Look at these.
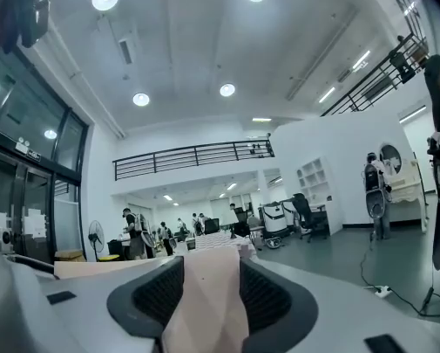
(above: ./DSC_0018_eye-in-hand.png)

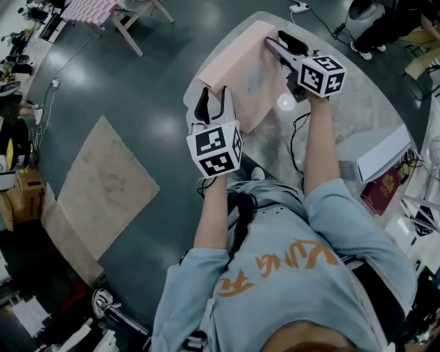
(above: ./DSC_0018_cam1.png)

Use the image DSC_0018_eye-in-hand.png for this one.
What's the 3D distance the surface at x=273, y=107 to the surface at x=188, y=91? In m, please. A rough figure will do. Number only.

4.1

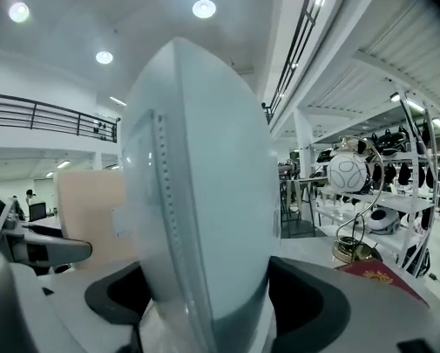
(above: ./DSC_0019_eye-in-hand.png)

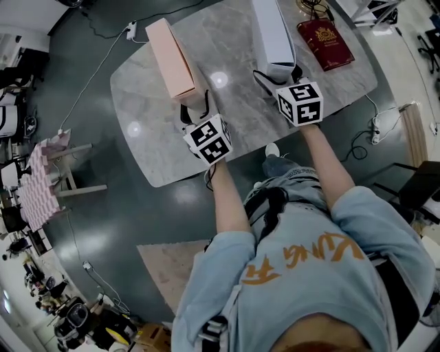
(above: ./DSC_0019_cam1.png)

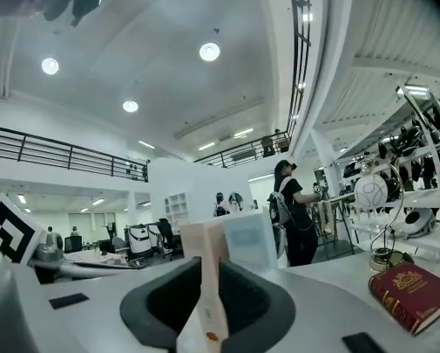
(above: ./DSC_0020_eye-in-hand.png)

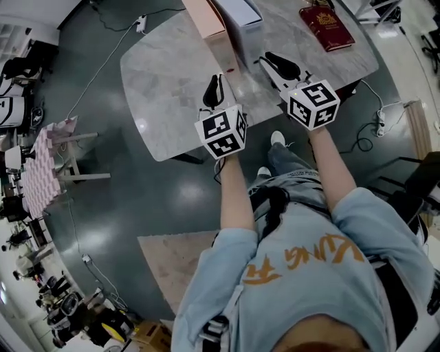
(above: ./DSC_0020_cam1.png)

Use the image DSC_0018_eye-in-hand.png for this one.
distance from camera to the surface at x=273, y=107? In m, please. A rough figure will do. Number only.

6.2

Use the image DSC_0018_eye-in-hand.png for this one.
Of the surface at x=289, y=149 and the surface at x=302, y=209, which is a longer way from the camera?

surface at x=289, y=149

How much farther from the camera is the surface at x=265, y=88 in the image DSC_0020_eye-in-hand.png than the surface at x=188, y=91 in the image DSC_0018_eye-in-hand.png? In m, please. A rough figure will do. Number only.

0.8

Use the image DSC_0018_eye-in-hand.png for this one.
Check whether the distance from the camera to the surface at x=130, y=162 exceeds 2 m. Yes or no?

Yes

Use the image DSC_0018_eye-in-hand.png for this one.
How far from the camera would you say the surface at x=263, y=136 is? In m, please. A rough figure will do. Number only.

7.2

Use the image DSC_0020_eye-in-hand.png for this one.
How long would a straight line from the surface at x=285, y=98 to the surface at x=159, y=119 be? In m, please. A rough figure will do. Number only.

5.8

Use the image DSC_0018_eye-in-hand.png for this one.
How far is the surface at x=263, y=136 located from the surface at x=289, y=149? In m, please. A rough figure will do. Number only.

3.3

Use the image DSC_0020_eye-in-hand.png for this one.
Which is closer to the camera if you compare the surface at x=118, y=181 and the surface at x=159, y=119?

surface at x=118, y=181

